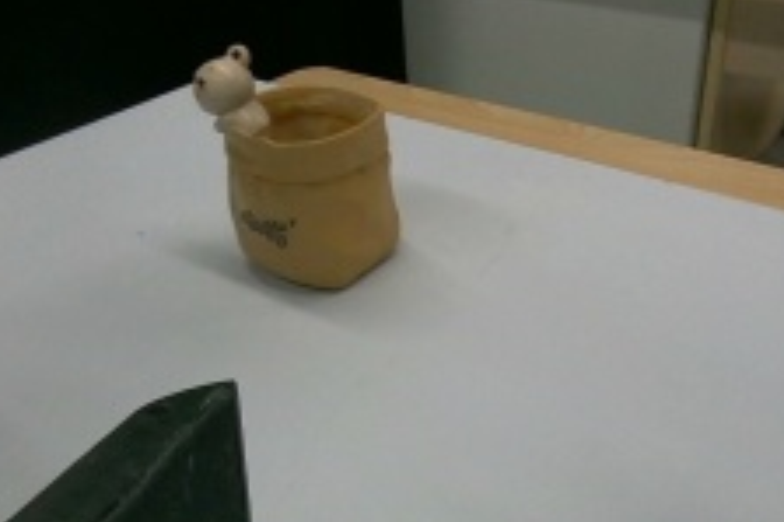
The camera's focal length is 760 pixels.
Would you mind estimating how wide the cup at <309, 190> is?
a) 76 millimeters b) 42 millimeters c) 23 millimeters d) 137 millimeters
a) 76 millimeters
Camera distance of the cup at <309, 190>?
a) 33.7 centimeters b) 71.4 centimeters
a) 33.7 centimeters
